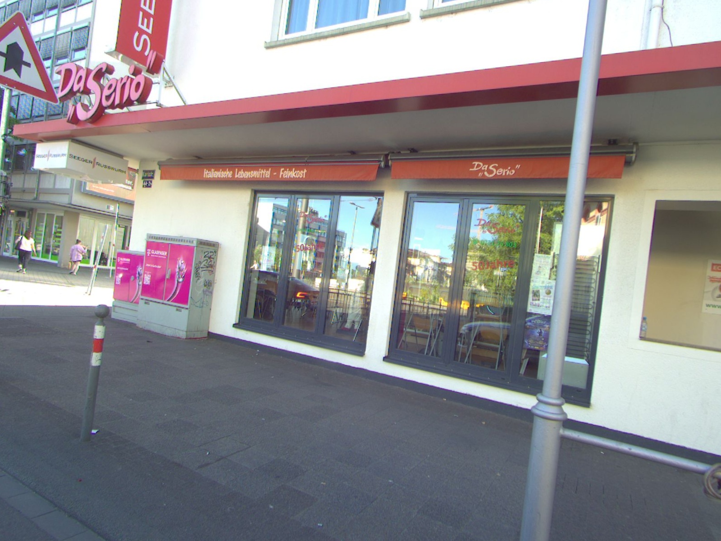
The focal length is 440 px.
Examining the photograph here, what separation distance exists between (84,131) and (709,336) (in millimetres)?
10763

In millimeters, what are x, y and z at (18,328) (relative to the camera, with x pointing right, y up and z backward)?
(-5469, -894, -7119)

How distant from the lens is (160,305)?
8157 millimetres

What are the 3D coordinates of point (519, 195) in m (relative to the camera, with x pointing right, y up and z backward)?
(2.04, 0.92, -5.71)

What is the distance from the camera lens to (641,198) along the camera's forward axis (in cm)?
494

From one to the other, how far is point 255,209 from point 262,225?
38 centimetres

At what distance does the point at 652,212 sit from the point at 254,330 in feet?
19.7

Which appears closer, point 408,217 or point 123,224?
point 408,217

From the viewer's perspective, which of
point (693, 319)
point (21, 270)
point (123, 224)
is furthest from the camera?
point (123, 224)

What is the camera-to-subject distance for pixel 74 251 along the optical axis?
70.7 ft

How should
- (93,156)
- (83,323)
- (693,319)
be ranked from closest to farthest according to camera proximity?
(693,319) < (83,323) < (93,156)

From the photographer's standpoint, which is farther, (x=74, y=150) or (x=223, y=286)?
(x=74, y=150)

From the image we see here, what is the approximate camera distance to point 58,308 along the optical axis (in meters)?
9.85

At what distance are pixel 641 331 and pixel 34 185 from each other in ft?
105

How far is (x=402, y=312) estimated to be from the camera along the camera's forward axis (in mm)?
6467

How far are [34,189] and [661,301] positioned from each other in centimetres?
3167

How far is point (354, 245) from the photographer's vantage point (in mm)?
17023

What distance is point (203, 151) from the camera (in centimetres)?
809

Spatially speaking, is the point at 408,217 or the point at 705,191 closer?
the point at 705,191

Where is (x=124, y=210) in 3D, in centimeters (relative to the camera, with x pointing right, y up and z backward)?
(-1429, 351, -2715)

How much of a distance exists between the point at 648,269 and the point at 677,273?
216cm

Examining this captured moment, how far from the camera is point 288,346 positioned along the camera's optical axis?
7.29 metres

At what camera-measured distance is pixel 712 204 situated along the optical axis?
479 cm
